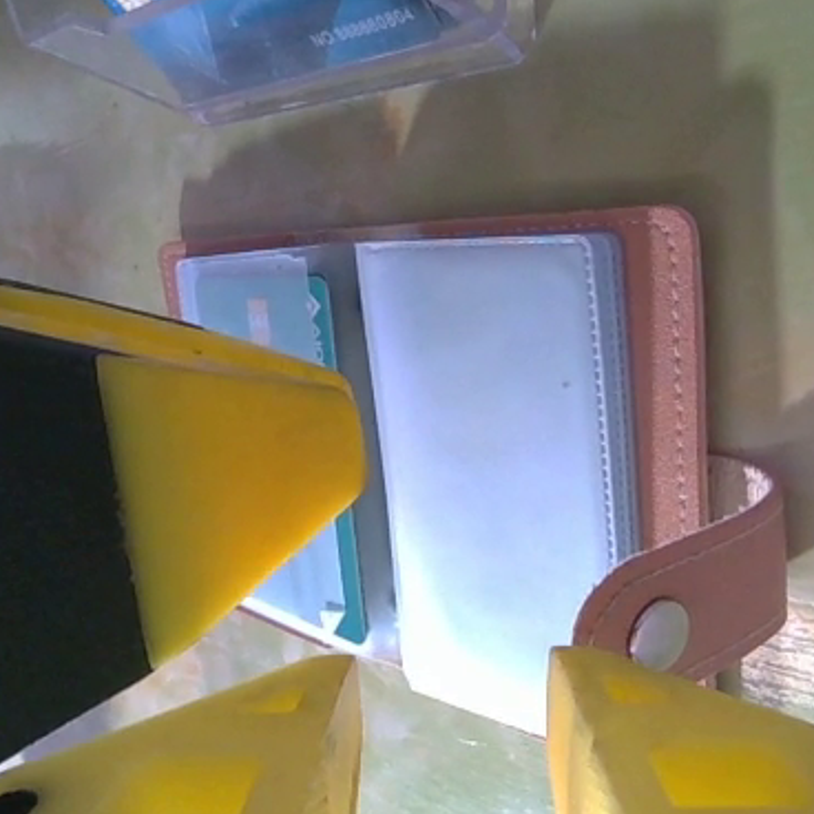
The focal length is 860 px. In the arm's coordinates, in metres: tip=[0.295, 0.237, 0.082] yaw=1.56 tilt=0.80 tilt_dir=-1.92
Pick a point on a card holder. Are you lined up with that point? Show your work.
Card holder: at (680, 587)
Going straight down, the gripper lands at: (728, 521)
Gap right in the image ~ 0.009 m (measured in the arm's xy plane; from this camera angle, the point appears left of the landing spot)
Gap up in the image ~ 0.003 m
Image right, in the arm's axes = (cos(yaw), sin(yaw)) = (cos(1.56), sin(1.56)) = (0.011, 1.000)
Image up, in the arm's axes = (-sin(yaw), cos(yaw)) = (-1.000, 0.011)
Move = gap right * image right + gap up * image up = 0.009 * (0.011, 1.000) + 0.003 * (-1.000, 0.011) = (-0.003, 0.009) m
Target = tip + move = (0.295, 0.237) + (-0.003, 0.009) = (0.292, 0.246) m
Distance to move = sqrt((-0.003)**2 + 0.009**2) = 0.009 m
Lined up (within 0.02 m)? 0.009 < 0.02, so yes
